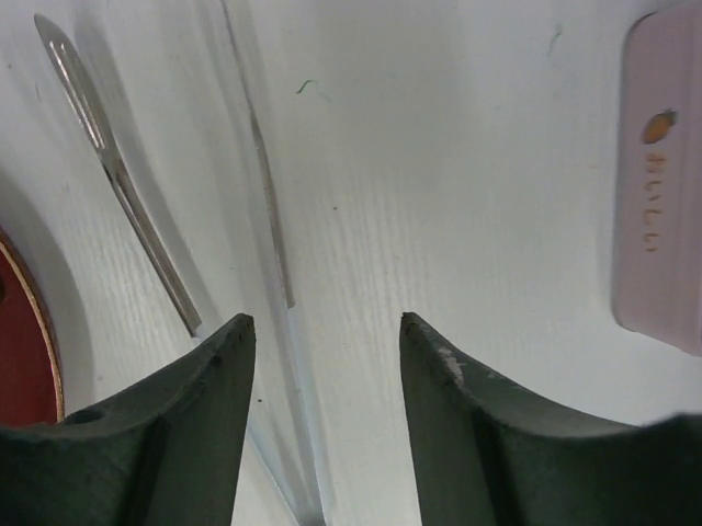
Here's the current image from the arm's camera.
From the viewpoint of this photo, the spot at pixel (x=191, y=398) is 8 cm away.
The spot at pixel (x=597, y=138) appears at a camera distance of 27 cm.
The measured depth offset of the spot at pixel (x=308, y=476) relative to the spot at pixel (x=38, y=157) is 6 cm.
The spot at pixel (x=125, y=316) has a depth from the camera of 23 cm.
